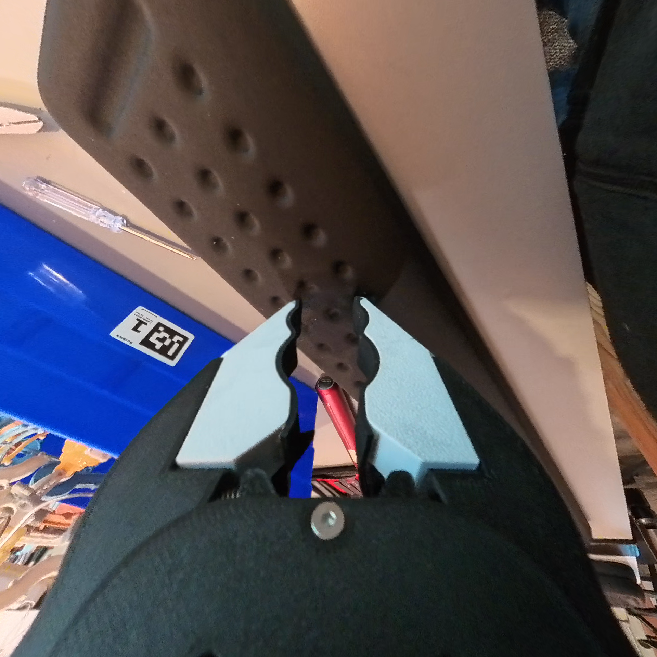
the spot at 257,408 distance to camera: 7.5 cm
the spot at 16,615 camera distance: 30.6 cm
closer to camera (the spot at 300,558 vs the spot at 499,365): The spot at 300,558
the spot at 411,380 observed depth: 8.4 cm
the spot at 237,242 z-depth: 13.7 cm
distance camera to the spot at 351,453: 27.9 cm
